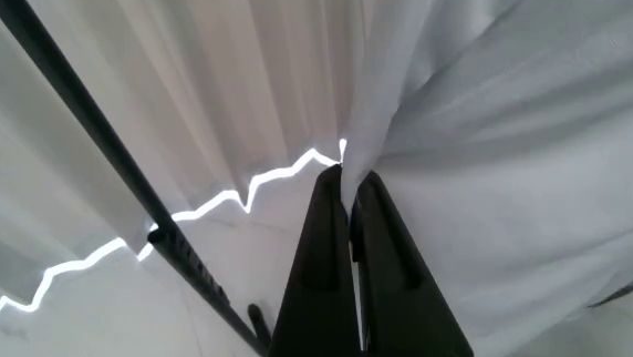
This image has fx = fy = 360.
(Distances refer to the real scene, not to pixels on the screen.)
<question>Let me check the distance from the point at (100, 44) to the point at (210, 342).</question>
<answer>88.1 cm</answer>
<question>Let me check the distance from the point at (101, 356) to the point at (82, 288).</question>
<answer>27.1 cm</answer>
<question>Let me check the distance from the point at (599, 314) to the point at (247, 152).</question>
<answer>122.6 cm</answer>
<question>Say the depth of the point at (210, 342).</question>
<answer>107.9 cm</answer>
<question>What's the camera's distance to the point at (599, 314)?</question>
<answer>100.8 cm</answer>
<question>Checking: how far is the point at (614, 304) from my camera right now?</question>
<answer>102.4 cm</answer>
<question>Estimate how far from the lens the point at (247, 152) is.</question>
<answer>135.5 cm</answer>
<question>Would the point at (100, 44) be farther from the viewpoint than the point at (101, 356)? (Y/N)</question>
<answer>N</answer>
